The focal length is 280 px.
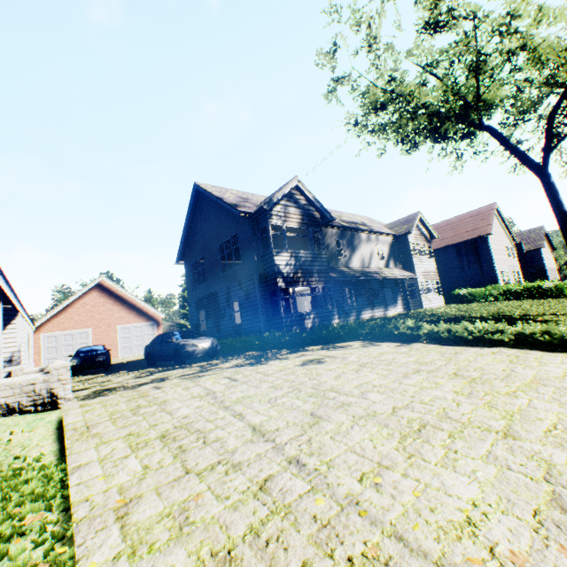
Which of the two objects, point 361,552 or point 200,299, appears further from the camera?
point 200,299

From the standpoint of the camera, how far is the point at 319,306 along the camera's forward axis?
1680cm

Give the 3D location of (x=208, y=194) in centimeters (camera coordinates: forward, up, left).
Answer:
(1838, 577, 485)

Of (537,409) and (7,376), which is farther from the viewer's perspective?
(7,376)

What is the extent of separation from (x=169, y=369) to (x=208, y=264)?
978cm

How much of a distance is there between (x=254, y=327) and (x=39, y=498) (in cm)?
1239

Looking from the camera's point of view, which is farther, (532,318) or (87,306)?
(87,306)

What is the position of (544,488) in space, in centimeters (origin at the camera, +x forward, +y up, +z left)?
(253, -183, -233)

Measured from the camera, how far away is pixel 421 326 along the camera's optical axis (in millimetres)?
10344

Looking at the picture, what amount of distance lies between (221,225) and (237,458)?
53.1 ft

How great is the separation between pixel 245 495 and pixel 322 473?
32.4 inches

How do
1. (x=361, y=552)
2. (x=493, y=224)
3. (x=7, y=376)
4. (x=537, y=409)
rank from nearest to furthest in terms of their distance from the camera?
(x=361, y=552) → (x=537, y=409) → (x=7, y=376) → (x=493, y=224)

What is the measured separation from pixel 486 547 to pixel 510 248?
148 feet

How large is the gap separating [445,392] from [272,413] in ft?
10.2

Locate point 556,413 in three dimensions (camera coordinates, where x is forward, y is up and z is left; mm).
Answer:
(3922, -1795, -3781)

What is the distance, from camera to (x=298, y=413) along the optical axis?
15.5ft

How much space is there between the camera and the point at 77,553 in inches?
89.6

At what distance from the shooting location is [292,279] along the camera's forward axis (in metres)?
15.4

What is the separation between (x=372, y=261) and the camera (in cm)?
2255

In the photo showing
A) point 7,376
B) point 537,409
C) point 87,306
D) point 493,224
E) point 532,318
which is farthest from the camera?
point 493,224

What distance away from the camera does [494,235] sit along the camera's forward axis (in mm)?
33000

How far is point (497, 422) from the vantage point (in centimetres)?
382

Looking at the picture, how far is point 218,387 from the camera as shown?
664cm
